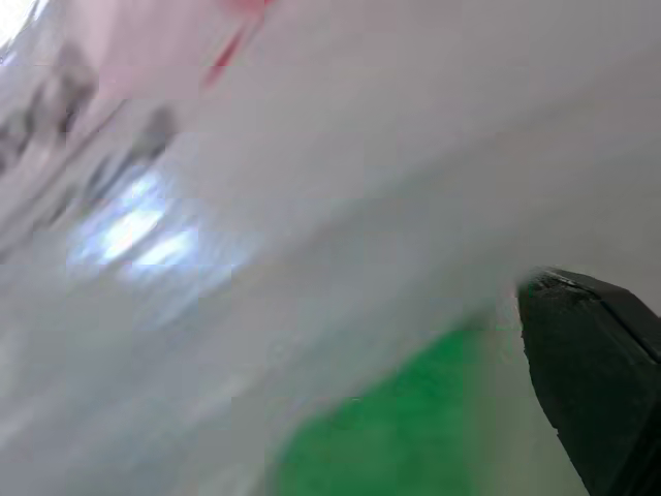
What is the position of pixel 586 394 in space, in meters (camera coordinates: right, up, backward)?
(0.045, -0.026, -0.071)

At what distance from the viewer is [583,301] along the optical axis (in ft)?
0.241

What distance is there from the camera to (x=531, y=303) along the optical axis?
0.091 meters

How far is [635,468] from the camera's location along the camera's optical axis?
2.42 inches

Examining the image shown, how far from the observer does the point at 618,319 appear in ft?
0.222

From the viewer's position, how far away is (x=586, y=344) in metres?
0.071

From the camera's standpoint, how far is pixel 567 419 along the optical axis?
77mm

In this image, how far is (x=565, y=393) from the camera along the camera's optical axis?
0.253 feet

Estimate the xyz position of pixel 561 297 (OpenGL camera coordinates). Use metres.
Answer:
(0.046, -0.010, -0.080)

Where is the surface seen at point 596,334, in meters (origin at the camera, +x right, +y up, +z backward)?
(0.046, -0.015, -0.069)

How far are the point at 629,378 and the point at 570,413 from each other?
0.76 inches

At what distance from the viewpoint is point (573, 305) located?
0.076 m

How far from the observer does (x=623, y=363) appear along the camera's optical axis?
62 mm
